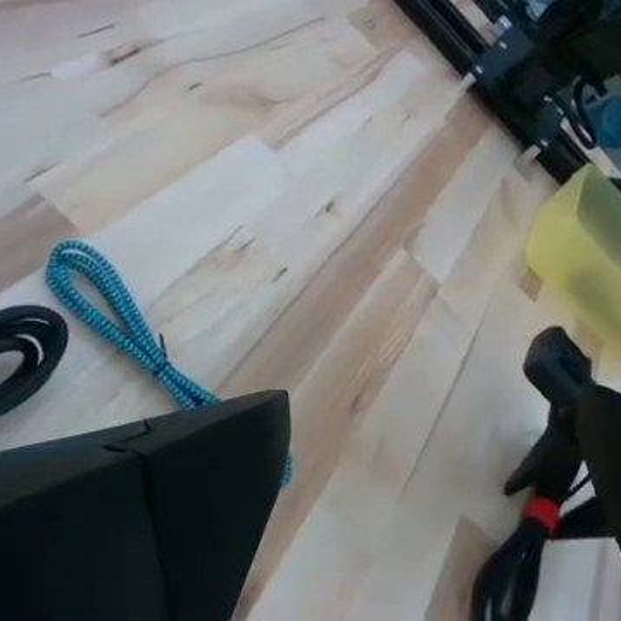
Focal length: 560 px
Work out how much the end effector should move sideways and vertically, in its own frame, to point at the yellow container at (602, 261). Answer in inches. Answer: 7.4 in to the right and 2.7 in down
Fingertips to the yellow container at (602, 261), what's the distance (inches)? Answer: 17.2 in
